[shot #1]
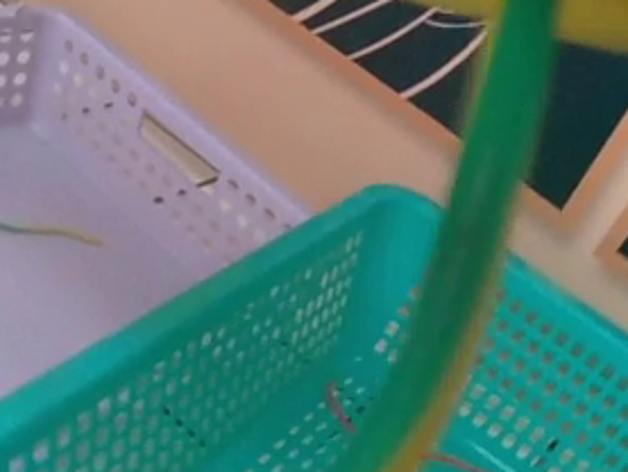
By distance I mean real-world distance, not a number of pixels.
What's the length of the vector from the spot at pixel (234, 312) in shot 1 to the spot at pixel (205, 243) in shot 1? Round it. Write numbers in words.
Fifteen centimetres
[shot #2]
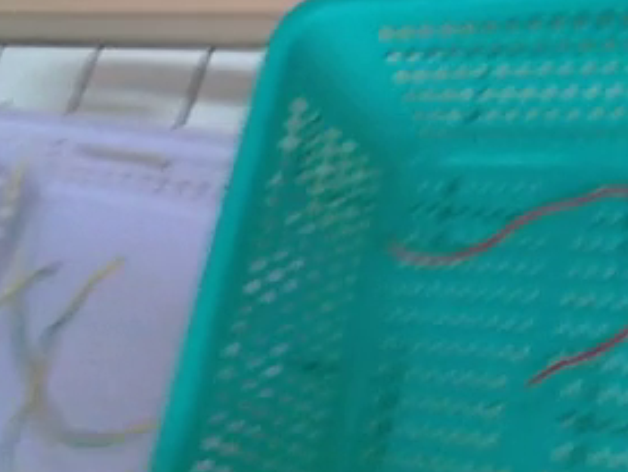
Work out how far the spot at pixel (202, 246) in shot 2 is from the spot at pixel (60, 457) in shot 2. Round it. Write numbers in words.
Fifteen centimetres
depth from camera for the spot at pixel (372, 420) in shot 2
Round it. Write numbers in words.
Forty-five centimetres
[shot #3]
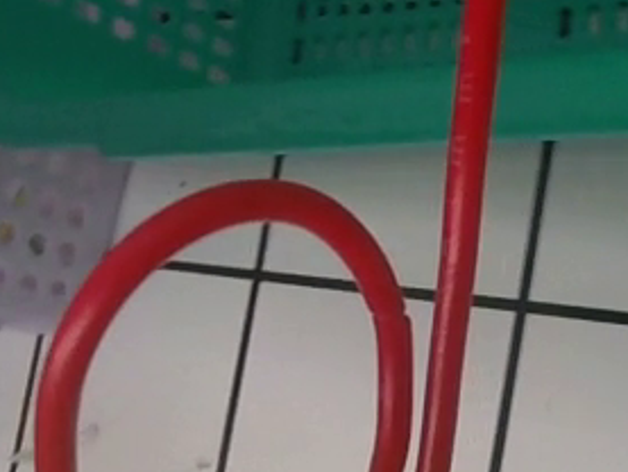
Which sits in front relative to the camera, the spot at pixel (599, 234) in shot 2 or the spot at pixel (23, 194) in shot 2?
The spot at pixel (599, 234) in shot 2
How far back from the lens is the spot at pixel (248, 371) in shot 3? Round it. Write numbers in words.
Thirty-two centimetres
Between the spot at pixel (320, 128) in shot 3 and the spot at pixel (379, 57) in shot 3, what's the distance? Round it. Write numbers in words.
Thirteen centimetres
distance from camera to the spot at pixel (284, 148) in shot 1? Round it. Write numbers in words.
Sixty-eight centimetres
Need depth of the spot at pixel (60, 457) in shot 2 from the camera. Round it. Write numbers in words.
Fifty-three centimetres
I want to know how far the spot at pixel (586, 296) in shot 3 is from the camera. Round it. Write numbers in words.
Twenty-seven centimetres
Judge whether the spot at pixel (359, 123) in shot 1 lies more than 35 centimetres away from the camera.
Yes
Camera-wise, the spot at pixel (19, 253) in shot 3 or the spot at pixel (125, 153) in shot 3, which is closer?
The spot at pixel (125, 153) in shot 3
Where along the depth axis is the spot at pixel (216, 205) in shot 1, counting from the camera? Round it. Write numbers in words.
Fifty-three centimetres
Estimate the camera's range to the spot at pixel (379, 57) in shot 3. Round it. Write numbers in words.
Thirty-two centimetres
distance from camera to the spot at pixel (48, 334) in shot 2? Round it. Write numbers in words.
Fifty-seven centimetres
